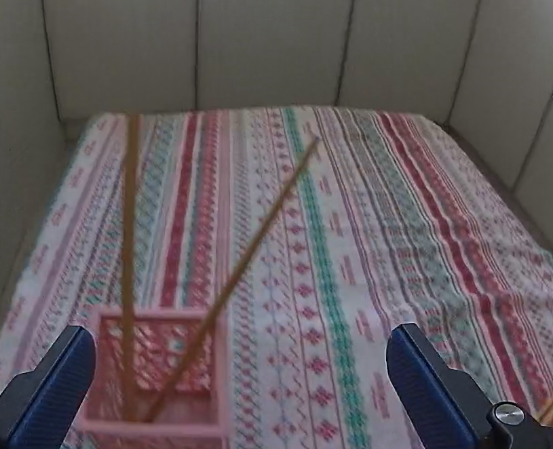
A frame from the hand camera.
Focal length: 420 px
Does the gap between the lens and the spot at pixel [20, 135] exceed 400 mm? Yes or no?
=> Yes.
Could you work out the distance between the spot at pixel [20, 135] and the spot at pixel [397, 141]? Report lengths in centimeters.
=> About 78.8 cm.
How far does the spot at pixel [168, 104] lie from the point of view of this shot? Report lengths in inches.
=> About 43.4 in.
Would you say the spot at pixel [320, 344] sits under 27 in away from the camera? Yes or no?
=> Yes.
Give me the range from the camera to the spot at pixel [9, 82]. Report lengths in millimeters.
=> About 713 mm.
